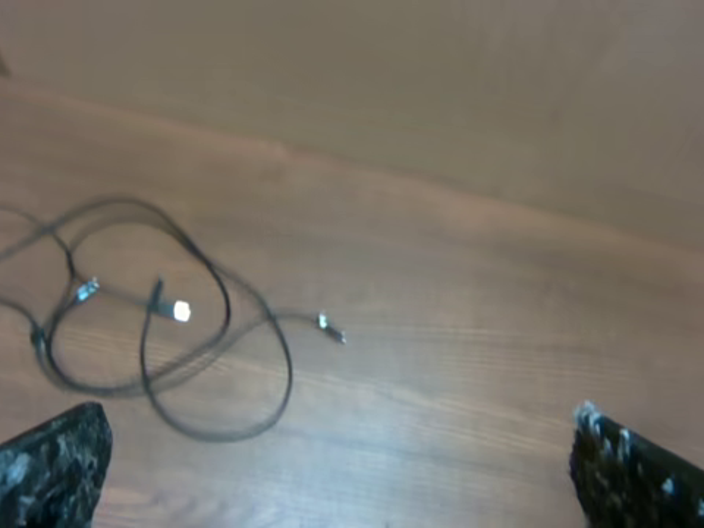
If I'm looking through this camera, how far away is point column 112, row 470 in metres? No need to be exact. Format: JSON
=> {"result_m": 0.49}
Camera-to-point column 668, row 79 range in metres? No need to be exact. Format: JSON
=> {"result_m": 0.63}
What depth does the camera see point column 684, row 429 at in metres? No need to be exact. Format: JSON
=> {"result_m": 0.68}
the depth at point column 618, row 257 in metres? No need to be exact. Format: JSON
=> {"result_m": 0.83}
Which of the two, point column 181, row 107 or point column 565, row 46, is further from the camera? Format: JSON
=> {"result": "point column 181, row 107"}
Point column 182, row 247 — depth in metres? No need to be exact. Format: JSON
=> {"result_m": 0.65}
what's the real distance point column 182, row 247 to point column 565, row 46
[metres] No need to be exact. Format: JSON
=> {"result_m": 0.57}
